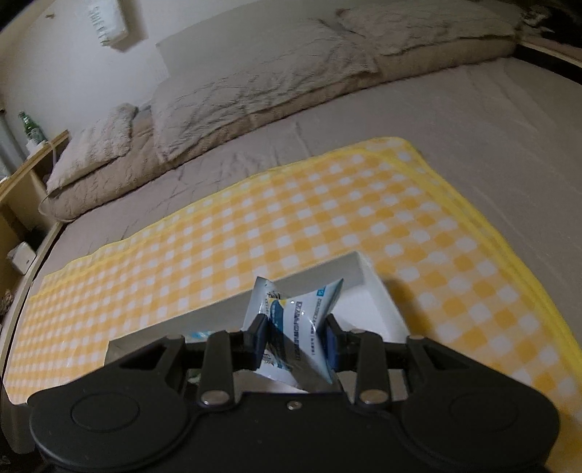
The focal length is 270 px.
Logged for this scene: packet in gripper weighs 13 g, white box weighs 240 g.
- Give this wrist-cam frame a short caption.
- Gripper holding packet over box
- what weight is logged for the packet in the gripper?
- The packet is logged at 13 g.
- Which has the larger depth value, the crumpled blue-and-white sachet @ (294, 316) or the spot at (287, 217)?
- The spot at (287, 217)
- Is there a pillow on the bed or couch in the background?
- Yes, there are pillows at the back.
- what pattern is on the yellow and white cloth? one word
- Checkered
